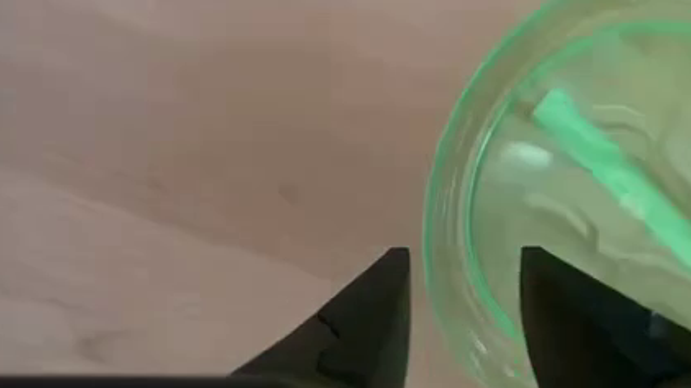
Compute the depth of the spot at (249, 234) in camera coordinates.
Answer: About 16.5 centimeters
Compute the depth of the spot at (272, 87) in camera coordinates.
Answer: About 15.4 centimeters
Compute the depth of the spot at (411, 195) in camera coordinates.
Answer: About 16.8 centimeters
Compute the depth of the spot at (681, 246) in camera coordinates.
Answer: About 18.8 centimeters
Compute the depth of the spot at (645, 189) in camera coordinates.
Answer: About 18.0 centimeters
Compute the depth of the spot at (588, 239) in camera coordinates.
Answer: About 18.1 centimeters
